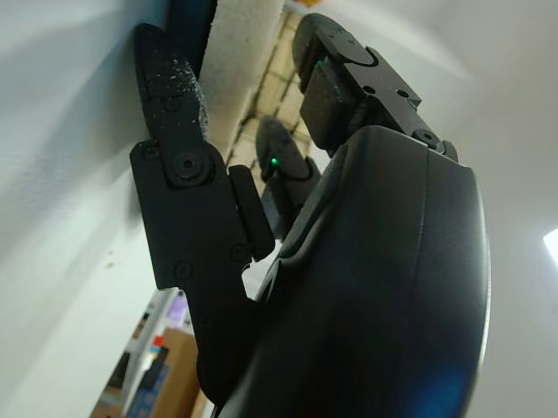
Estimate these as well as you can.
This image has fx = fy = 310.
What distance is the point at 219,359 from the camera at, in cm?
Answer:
6.8 centimeters
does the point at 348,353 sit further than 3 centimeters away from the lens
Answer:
yes
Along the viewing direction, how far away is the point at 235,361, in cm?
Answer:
6.8 centimeters
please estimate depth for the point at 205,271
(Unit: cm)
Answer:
7.2 centimeters
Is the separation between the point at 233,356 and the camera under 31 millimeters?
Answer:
no
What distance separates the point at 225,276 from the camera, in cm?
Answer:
7.2 centimeters
